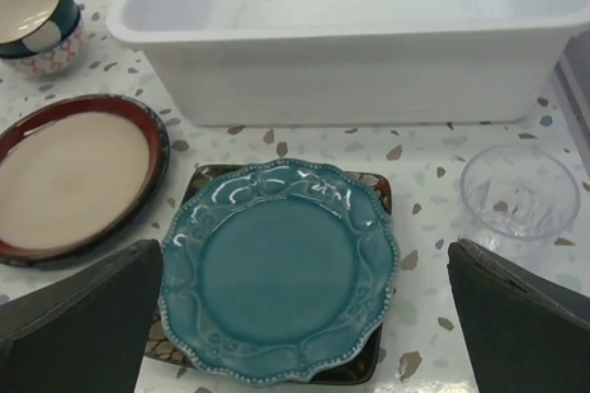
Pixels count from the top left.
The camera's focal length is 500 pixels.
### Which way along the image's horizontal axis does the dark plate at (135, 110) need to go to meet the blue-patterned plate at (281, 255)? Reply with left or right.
right

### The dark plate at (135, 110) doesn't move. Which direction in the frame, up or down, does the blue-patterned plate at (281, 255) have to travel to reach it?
up

